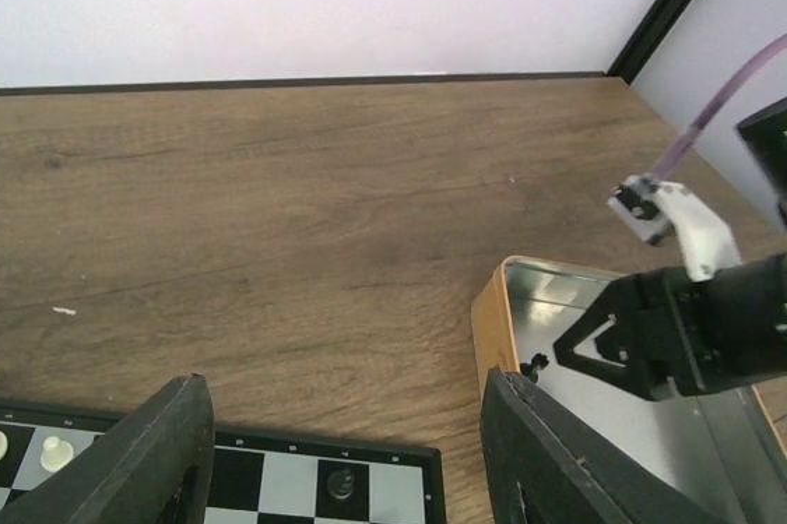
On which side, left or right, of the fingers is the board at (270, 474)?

From the hand's current position, the board at (270, 474) is to the left.

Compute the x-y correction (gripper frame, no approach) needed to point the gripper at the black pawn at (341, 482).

To line the gripper up with the black pawn at (341, 482) in its own frame, it should move 0.3 centimeters left and 20.5 centimeters down.

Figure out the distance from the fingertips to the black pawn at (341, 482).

Straight-line range from the fingertips to the black pawn at (341, 482): 25.2 centimeters.

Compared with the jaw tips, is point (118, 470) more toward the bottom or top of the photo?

Point (118, 470) is closer to the bottom edge than the jaw tips.

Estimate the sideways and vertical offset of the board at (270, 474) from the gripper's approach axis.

The in-plane displacement from the gripper axis to the board at (270, 474) amounts to 4.4 centimeters left and 19.8 centimeters down.

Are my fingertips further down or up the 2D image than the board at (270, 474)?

In the 2D image, the fingertips appear further up.

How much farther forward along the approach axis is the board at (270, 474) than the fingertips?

Along the gripper's pointing direction, the board at (270, 474) lies ahead of the fingertips by 14.7 centimeters.

